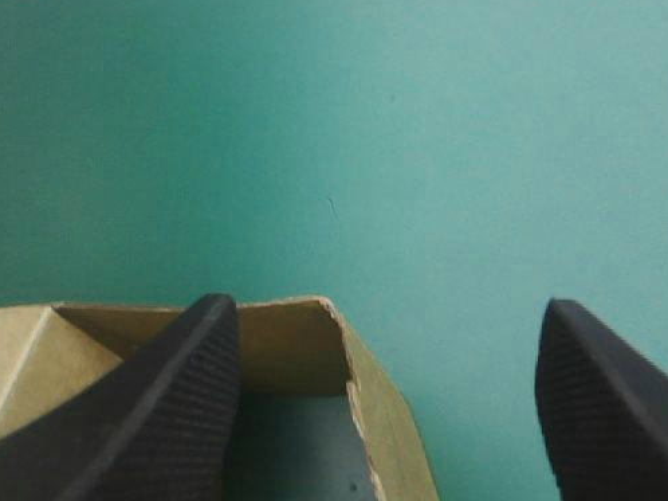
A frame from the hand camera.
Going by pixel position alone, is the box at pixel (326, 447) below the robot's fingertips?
Yes.
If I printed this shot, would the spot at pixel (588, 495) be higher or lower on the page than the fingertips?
Lower.
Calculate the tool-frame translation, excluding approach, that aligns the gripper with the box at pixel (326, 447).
1.3 inches left, 8.4 inches down.
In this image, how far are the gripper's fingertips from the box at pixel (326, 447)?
Approximately 11.5 inches.
